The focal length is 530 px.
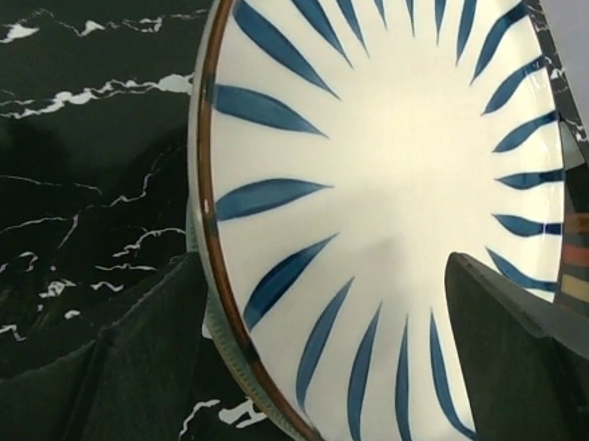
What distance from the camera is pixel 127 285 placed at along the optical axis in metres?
0.26

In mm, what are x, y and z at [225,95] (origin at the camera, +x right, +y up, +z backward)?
(-17, 31, -129)

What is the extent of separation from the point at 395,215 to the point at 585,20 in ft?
1.42

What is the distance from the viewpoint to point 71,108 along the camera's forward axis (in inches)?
10.30

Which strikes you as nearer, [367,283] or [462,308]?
[462,308]

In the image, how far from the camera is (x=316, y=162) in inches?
6.05

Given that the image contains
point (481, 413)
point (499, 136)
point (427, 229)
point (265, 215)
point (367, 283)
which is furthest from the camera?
point (499, 136)

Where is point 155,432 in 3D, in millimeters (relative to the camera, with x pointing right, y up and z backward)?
(-28, -43, -110)

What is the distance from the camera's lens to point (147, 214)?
0.884 ft

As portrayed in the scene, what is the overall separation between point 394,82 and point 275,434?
193 millimetres

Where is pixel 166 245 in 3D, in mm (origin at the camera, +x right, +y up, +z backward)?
(-64, -12, -271)

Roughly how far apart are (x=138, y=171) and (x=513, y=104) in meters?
0.18

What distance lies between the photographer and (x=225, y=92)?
0.13m

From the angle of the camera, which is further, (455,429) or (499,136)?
(499,136)

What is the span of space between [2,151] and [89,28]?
0.08m

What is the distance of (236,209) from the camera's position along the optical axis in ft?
0.44

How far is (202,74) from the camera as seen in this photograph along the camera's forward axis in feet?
0.39

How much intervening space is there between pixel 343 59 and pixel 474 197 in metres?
0.08

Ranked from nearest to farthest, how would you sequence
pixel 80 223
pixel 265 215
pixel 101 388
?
pixel 101 388 < pixel 265 215 < pixel 80 223

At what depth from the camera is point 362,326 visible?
0.16 metres

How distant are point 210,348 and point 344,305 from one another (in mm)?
132

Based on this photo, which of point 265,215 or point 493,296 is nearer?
point 493,296

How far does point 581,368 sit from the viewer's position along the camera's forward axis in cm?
6.8
